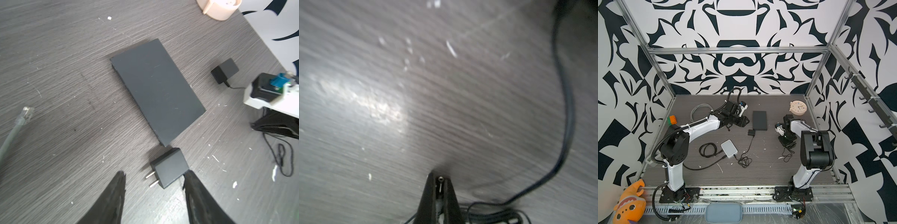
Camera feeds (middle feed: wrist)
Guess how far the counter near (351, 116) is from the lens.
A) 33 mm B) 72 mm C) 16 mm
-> B
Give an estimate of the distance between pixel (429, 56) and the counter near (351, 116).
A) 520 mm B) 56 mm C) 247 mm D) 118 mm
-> B
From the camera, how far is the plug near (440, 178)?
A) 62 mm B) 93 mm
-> B
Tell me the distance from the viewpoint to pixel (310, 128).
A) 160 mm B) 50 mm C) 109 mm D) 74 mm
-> D
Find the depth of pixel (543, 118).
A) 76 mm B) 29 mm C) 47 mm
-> A
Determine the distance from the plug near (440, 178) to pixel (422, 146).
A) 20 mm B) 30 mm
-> B
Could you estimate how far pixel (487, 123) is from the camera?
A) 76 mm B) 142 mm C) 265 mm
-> A
